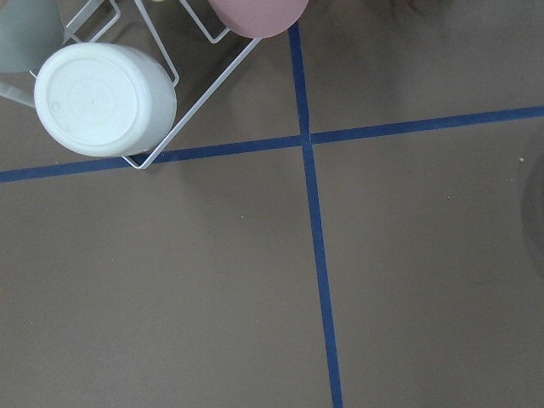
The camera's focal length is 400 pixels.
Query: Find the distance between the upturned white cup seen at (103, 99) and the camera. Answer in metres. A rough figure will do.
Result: 0.20 metres.
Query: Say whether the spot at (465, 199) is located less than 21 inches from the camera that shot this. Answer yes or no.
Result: Yes.
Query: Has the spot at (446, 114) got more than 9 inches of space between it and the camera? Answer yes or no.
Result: Yes.
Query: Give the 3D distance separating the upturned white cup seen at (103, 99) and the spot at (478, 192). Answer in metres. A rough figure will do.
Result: 0.33 metres.
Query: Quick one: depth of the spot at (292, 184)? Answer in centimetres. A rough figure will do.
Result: 36 centimetres.
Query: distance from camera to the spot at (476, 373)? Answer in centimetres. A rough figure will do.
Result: 38 centimetres.
